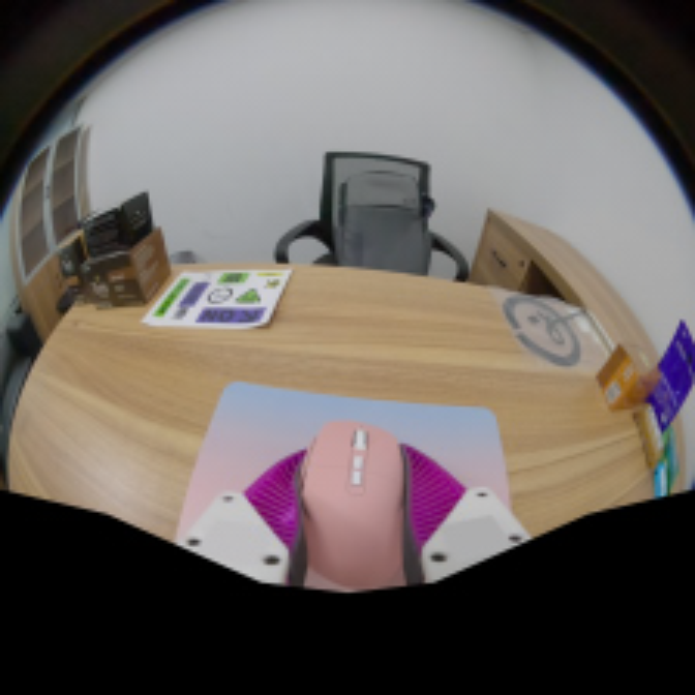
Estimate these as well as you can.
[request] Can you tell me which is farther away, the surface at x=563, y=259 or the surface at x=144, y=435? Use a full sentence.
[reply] Of the surface at x=563, y=259 and the surface at x=144, y=435, the one farther from the camera is the surface at x=563, y=259.
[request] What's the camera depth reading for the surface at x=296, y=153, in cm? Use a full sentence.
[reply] In camera coordinates, the surface at x=296, y=153 has a depth of 115.2 cm.
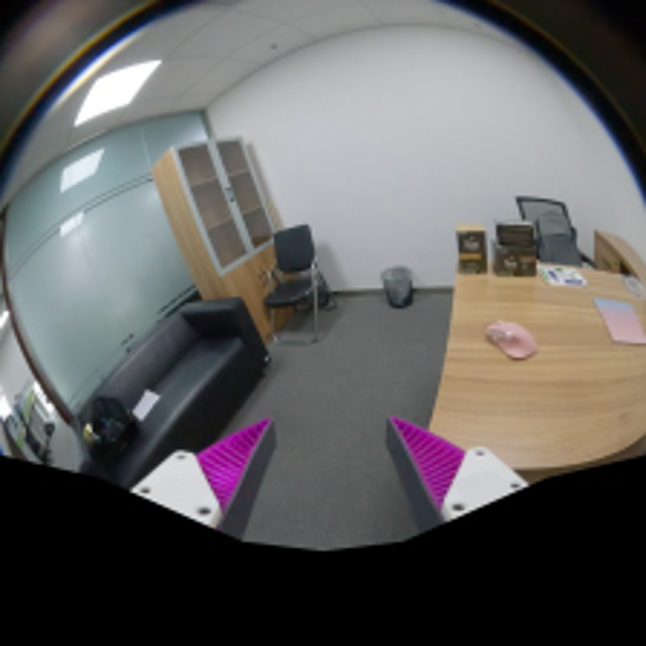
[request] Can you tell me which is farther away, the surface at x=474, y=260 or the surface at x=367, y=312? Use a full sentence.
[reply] Of the surface at x=474, y=260 and the surface at x=367, y=312, the one farther from the camera is the surface at x=367, y=312.
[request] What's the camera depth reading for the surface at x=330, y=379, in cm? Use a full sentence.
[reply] In camera coordinates, the surface at x=330, y=379 has a depth of 158.8 cm.
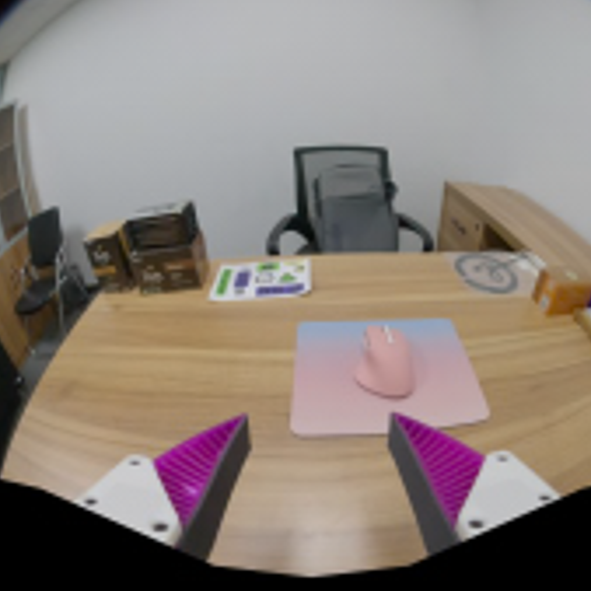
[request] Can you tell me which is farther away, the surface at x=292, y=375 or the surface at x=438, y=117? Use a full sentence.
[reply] Of the surface at x=292, y=375 and the surface at x=438, y=117, the one farther from the camera is the surface at x=438, y=117.
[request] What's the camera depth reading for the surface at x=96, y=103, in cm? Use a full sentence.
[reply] In camera coordinates, the surface at x=96, y=103 has a depth of 133.6 cm.
